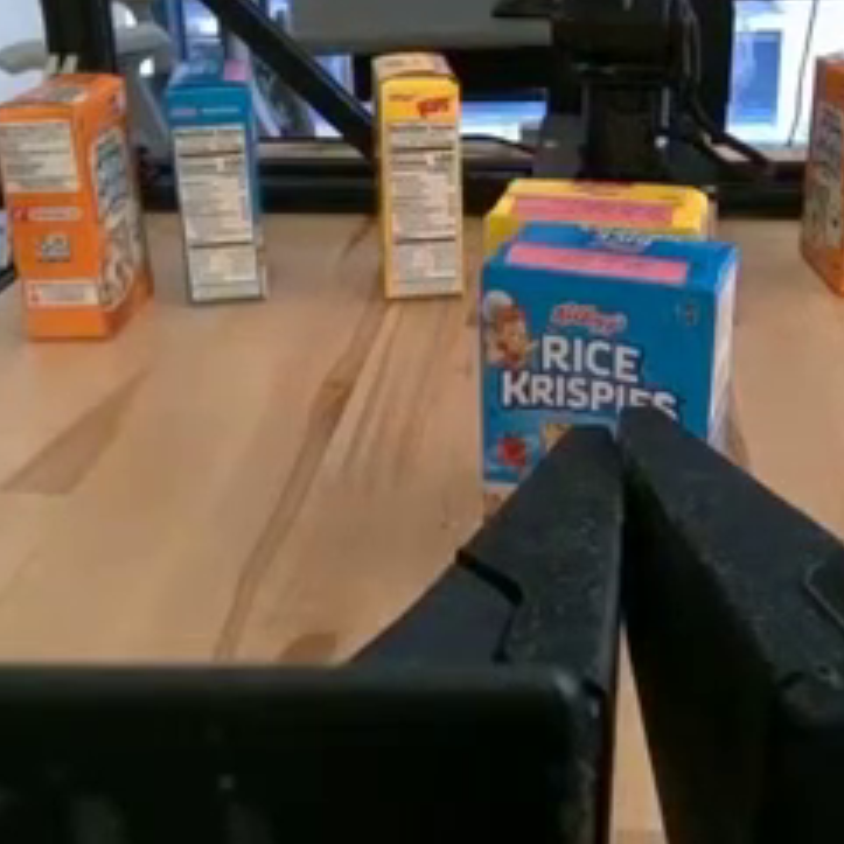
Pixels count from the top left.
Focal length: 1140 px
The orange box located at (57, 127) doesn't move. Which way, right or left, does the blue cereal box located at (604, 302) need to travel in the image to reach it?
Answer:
left
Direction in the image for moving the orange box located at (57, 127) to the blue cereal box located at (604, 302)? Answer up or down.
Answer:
down
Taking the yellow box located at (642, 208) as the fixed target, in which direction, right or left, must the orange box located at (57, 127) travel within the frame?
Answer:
right
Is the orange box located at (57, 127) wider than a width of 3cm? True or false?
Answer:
True
